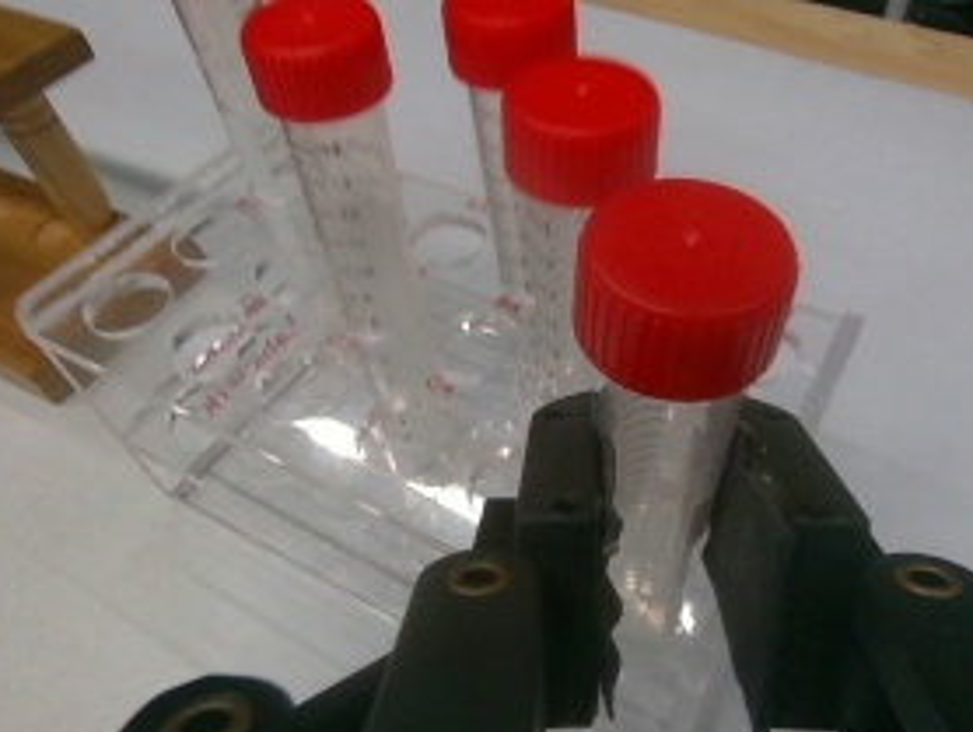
Operator: What's the grasp width for the red cap at <684, 288>? Tell me briefly.
Robot: The red cap at <684, 288> is roughly 0.015 m across.
Operator: i need the depth for the red cap at <684, 288>
Use a full sentence.
Robot: From the look of it, the red cap at <684, 288> is 0.055 m from the camera.
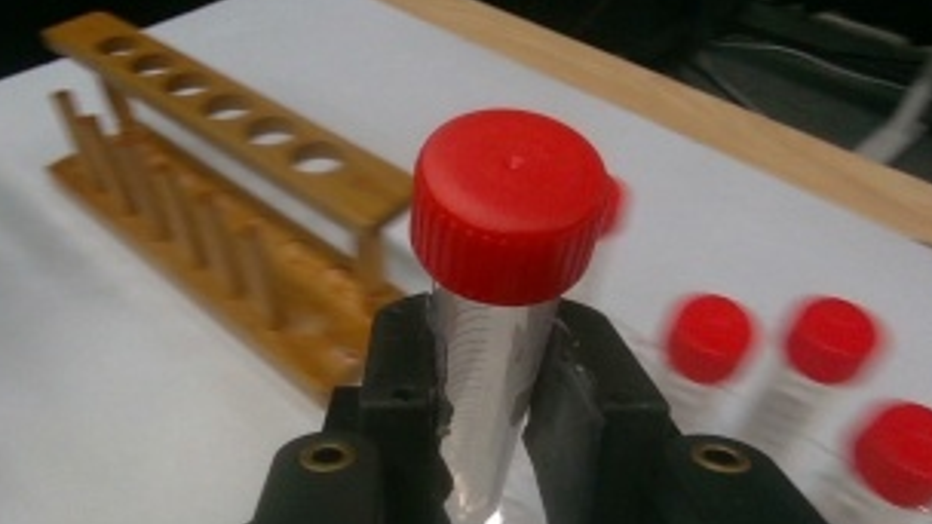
Operator: i need the depth for the wooden tube rack
Use a full sentence.
Robot: From the look of it, the wooden tube rack is 0.319 m from the camera.
